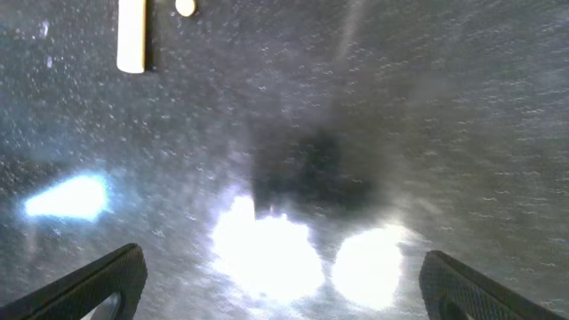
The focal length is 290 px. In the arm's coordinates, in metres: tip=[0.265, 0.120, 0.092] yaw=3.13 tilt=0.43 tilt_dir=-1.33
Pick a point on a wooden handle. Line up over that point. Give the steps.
Wooden handle: pixel (132, 36)
Spot straight below the gripper: (301, 198)
Error right in the picture: about -0.113 m
Error up in the picture: about 0.104 m
Picture right, in the arm's axes = (cos(yaw), sin(yaw)) = (cos(3.13), sin(3.13)) = (-1.000, 0.012)
Picture up, in the arm's axes = (-sin(yaw), cos(yaw)) = (-0.012, -1.000)
Move = error right * picture right + error up * picture up = -0.113 * (-1.000, 0.012) + 0.104 * (-0.012, -1.000) = (0.112, -0.105) m
New position = tip + move = (0.265, 0.120) + (0.112, -0.105) = (0.377, 0.015) m
Distance to move = sqrt(0.112^2 + (-0.105)^2) = 0.154 m
Lined up to begin with (within 0.02 m)? 0.154 >= 0.02, so no
